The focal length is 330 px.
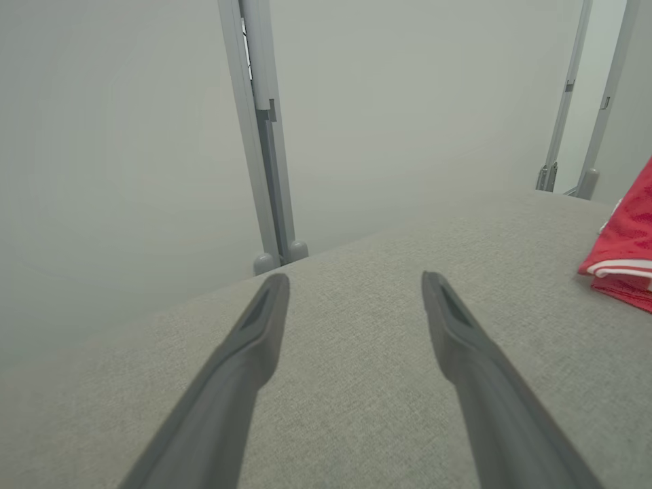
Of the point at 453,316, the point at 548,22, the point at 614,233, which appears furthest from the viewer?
the point at 548,22

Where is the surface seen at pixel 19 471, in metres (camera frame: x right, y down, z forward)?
(-0.160, 0.118, 0.183)

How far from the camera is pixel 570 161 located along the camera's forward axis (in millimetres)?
1025

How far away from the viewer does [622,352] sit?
7.94 inches

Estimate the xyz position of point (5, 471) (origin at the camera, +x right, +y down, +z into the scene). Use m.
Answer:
(-0.168, 0.119, 0.184)

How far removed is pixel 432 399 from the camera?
0.620 feet

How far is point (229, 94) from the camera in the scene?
1.665ft

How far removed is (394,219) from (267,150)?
0.35m

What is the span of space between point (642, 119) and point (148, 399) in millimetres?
1282

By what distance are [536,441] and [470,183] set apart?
3.064 ft

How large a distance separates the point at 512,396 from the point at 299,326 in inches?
8.32

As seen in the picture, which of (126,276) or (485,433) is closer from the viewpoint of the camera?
(485,433)

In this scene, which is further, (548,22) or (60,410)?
(548,22)

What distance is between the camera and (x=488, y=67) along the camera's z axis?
0.75 m

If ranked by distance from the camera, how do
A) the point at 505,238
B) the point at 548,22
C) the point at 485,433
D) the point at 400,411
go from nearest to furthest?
the point at 485,433
the point at 400,411
the point at 505,238
the point at 548,22

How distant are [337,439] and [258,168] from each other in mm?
479

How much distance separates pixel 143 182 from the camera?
48.7 cm

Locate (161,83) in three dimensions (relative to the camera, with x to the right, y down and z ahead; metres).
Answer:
(-0.214, -0.212, 0.455)

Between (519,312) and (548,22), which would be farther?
(548,22)

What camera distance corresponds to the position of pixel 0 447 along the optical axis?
0.651 feet

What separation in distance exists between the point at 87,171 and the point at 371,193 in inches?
19.38

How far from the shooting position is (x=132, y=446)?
0.617 feet

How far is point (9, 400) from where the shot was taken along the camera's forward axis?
9.21 inches
